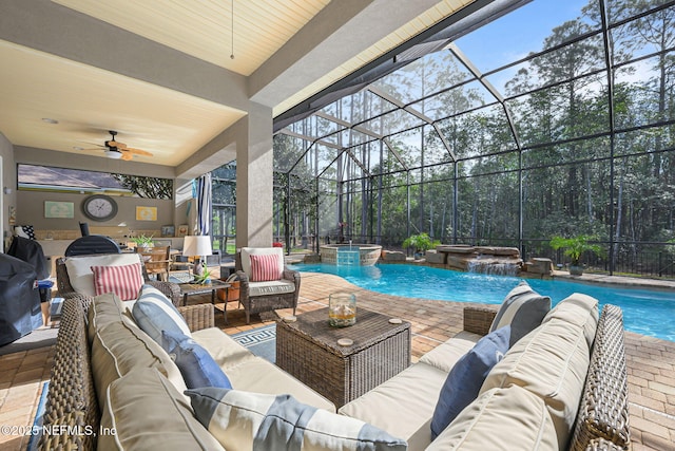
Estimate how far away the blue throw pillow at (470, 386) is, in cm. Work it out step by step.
Endpoints: (508, 325), (432, 439)
Actual size ≈ 45.6 cm
Size in the image = √((508 − 432)² + (439 − 325)²) = 137 px
Focal length ≈ 290 px
Depth = focal length × actual size / size in the image = 290 × 45.6 / 137 = 96.5 cm
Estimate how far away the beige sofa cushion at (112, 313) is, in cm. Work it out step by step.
Endpoints: (93, 297), (93, 342)
Actual size ≈ 22.2 cm
Size in the image = 342 − 297 = 45 px
Depth = focal length × actual size / size in the image = 290 × 22.2 / 45 = 143.1 cm
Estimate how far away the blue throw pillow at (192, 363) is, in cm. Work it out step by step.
Endpoints: (161, 331), (231, 388)
Actual size ≈ 32.7 cm
Size in the image = √((231 − 161)² + (388 − 331)²) = 90 px
Depth = focal length × actual size / size in the image = 290 × 32.7 / 90 = 105.4 cm
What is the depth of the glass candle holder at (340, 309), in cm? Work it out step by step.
Endpoints: (342, 292), (342, 327)
Actual size ≈ 25.1 cm
Size in the image = 327 − 292 = 35 px
Depth = focal length × actual size / size in the image = 290 × 25.1 / 35 = 208.0 cm
